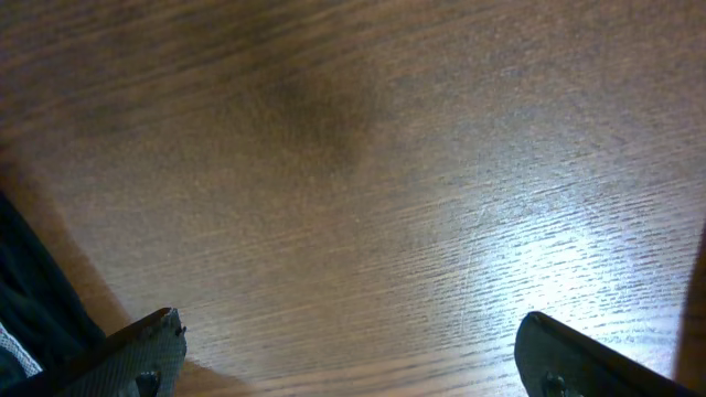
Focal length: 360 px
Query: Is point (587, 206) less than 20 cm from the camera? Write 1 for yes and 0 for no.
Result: 1
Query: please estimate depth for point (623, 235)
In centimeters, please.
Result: about 16.1 cm
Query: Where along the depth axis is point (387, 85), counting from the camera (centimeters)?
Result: about 14.5 cm
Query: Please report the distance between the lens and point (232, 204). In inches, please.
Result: about 6.3 in
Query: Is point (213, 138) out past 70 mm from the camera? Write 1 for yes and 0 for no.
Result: 1
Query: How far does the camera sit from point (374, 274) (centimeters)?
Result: about 17.0 cm
